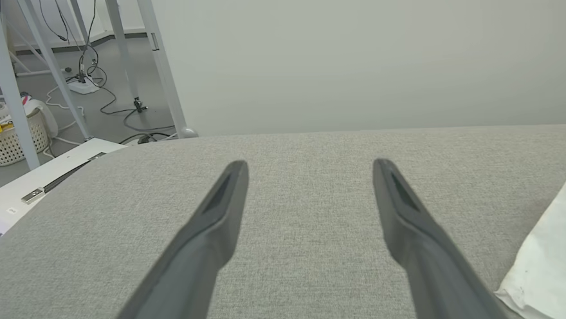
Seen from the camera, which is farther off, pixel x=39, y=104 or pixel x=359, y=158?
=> pixel x=39, y=104
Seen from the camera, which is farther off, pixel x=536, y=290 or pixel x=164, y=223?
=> pixel x=164, y=223
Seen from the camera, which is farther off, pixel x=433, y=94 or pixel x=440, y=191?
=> pixel x=433, y=94
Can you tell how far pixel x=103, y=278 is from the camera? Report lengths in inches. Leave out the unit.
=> 9.2
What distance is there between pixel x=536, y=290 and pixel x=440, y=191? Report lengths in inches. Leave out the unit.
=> 4.0
